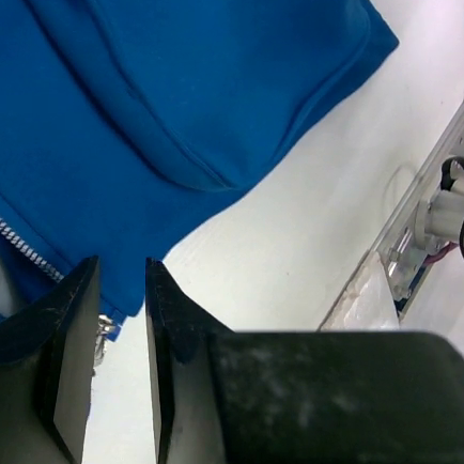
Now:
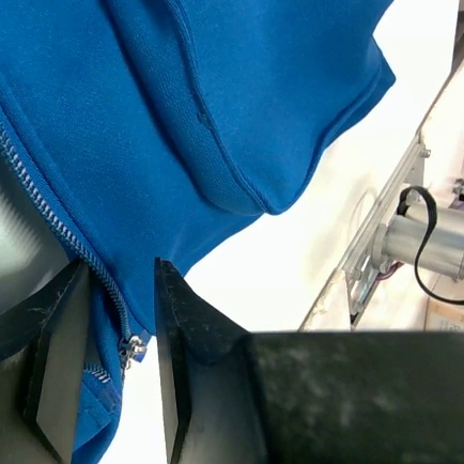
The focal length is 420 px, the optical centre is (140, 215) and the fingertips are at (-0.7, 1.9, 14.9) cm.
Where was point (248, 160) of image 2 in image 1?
[201, 135]
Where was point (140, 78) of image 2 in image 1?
[67, 60]
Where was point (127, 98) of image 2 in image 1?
[59, 81]
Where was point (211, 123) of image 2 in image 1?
[143, 98]
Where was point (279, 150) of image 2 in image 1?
[242, 123]
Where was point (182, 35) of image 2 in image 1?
[95, 13]
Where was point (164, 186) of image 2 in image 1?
[113, 169]
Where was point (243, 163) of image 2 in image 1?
[193, 137]
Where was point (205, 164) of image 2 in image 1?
[146, 140]
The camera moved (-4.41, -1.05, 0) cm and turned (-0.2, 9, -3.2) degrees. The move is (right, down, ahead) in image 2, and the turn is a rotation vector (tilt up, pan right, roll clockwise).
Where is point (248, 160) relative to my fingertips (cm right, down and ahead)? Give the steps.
In image 1: (201, 135)
Lens distortion: small
Corrected for the turn = (201, 135) rotated by (0.2, -9, 3.2) degrees = (139, 136)
Disparity in x = 139 - 248 = -109 px
Pixels from centre = 139 - 140 = -1 px
Depth = (focal length * move right - pixels from centre * move ahead) / disparity = (420 * (-4.41) - (-1) * 0) / (-109) = (-1852.2 - 0) / (-109) = -1852.2 / (-109) = 17.0 cm
Right of the camera = (x - centre x) * depth / focal length = (248 - 140) * 17.0 / 420 = 4.4 cm
Down from the camera = (y - centre y) * depth / focal length = (160 - 215) * 17.0 / 420 = -2.2 cm
Offset = (right, down, depth) - fingertips = (4.4, -2.2, 17.0) - (-0.7, 1.9, 14.9) = (5.1, -4.1, 2.1) cm
Would closing now pinch that exact spot? no
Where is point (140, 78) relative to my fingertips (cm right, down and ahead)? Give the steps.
In image 1: (67, 60)
Lens distortion: small
Corrected for the turn = (67, 60) rotated by (0.2, -9, 3.2) degrees = (6, 46)
Disparity in x = 6 - 140 = -134 px
Pixels from centre = 6 - 140 = -134 px
Depth = (focal length * move right - pixels from centre * move ahead) / disparity = (420 * (-4.41) - (-134) * 0) / (-134) = (-1852.2 - 0) / (-134) = -1852.2 / (-134) = 13.8 cm
Right of the camera = (x - centre x) * depth / focal length = (140 - 140) * 13.8 / 420 = 0.0 cm
Down from the camera = (y - centre y) * depth / focal length = (78 - 215) * 13.8 / 420 = -4.5 cm
Offset = (right, down, depth) - fingertips = (0.0, -4.5, 13.8) - (-0.7, 1.9, 14.9) = (0.7, -6.4, -1.1) cm
Would closing now pinch that exact spot? no
